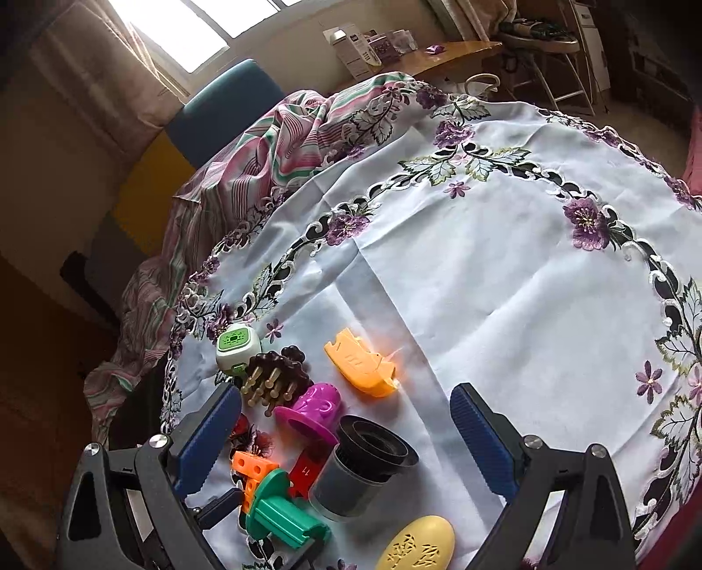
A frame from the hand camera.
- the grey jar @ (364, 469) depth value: 134 mm
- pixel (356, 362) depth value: 201 mm
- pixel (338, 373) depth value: 234 mm
